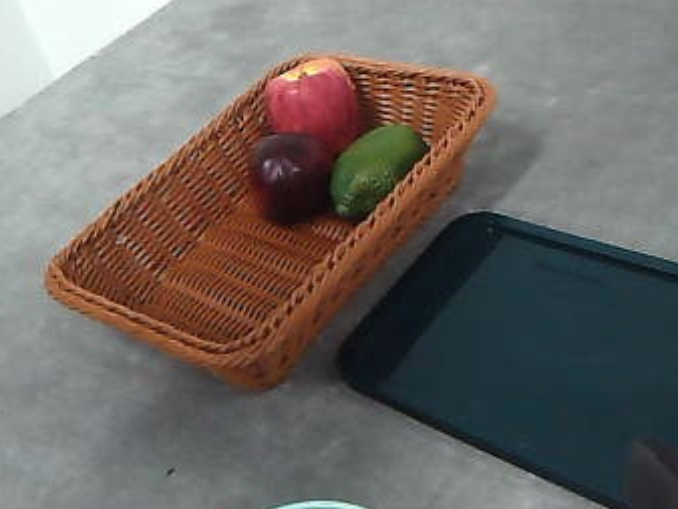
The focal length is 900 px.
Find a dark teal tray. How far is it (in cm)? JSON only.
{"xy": [640, 355], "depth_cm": 49.1}
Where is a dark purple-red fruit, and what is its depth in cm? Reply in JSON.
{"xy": [290, 172], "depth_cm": 60.7}
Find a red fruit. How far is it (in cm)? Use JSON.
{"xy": [314, 93], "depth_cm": 64.9}
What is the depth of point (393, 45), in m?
0.823
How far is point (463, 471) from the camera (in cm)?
46.9
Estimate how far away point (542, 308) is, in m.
0.535
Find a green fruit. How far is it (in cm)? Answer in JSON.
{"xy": [375, 167], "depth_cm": 59.0}
